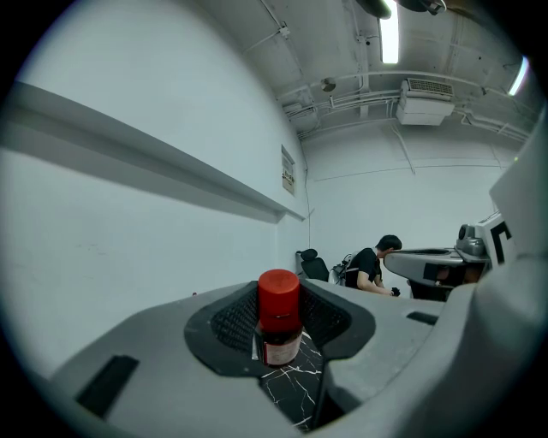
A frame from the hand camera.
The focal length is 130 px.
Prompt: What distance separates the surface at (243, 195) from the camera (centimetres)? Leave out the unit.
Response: 97.3

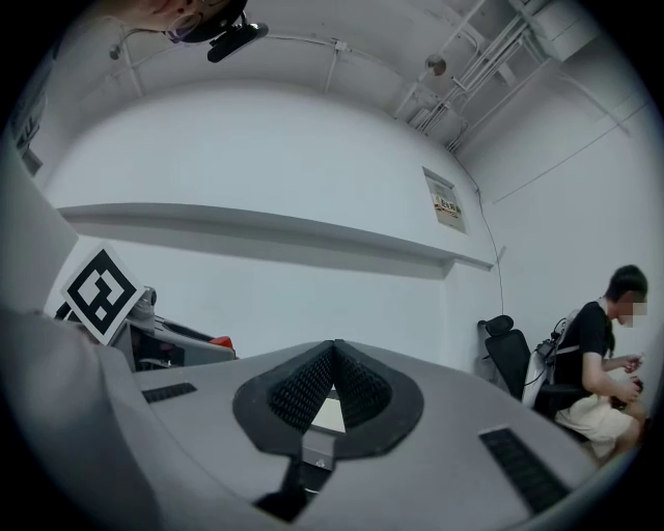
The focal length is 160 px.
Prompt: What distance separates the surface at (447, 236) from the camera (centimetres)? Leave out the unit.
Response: 92.0

